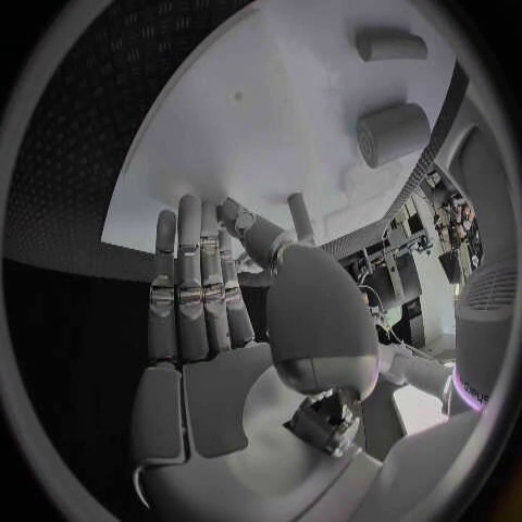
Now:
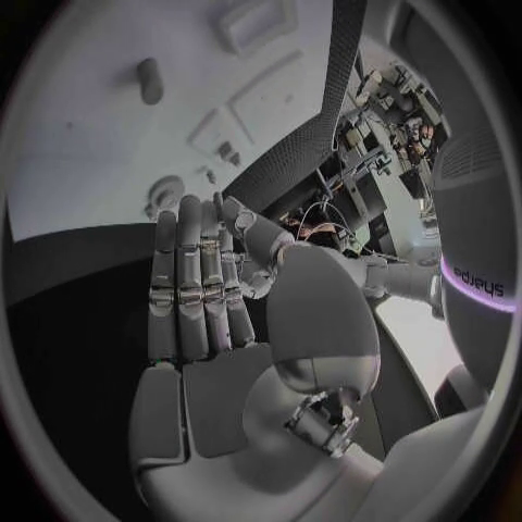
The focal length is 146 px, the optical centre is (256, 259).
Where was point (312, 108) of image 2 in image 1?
[377, 215]
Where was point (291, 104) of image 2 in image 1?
[364, 215]
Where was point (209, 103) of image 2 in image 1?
[314, 213]
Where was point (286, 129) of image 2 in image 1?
[353, 228]
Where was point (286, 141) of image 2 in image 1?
[349, 234]
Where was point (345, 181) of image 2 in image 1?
[386, 259]
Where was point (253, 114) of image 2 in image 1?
[337, 221]
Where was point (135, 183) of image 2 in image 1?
[236, 244]
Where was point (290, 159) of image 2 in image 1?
[347, 243]
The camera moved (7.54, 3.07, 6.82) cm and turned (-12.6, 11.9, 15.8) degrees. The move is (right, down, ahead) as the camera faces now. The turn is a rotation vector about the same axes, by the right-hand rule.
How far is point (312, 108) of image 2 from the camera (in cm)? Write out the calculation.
In image 1: (377, 215)
Lens distortion: too large to triangulate
Estimated depth ≈ 21.9 cm
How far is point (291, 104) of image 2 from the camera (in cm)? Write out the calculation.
In image 1: (364, 215)
Lens distortion: too large to triangulate
Estimated depth ≈ 19.1 cm
